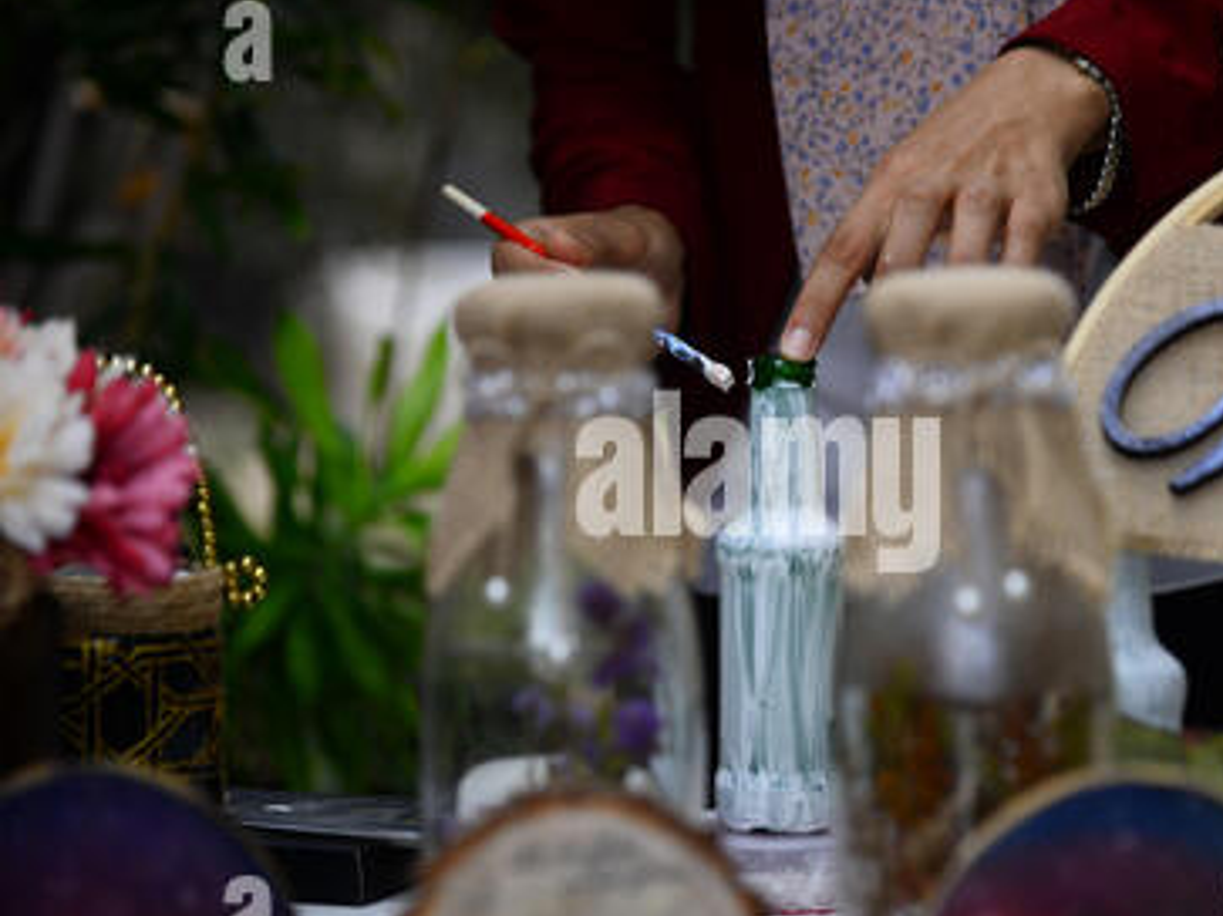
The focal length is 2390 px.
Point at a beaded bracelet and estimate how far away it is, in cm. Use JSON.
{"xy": [1110, 126], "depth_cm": 99.5}
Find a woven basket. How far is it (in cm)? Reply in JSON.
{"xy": [143, 675], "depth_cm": 83.6}
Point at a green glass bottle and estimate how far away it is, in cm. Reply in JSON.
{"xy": [779, 617], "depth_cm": 97.1}
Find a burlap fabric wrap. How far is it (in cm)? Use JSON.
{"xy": [988, 415], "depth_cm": 67.1}
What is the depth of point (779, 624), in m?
0.972
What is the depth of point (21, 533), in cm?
71.1
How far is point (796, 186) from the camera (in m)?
1.306
